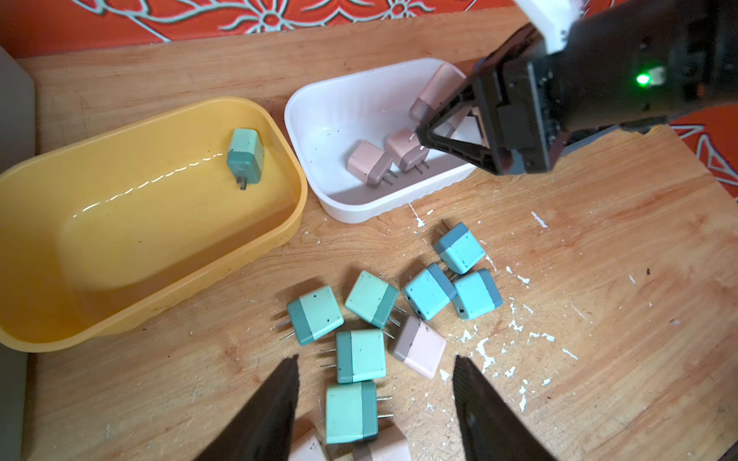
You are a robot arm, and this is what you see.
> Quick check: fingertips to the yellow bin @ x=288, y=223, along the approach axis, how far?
15.0 centimeters
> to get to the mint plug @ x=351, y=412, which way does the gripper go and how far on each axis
left 1.9 centimeters, then down 15.2 centimeters, then forward 6.9 centimeters
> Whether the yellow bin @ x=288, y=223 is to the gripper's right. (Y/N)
N
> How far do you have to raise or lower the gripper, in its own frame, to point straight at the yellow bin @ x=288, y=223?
down 2.0 centimeters
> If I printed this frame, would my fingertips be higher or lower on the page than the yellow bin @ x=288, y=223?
lower
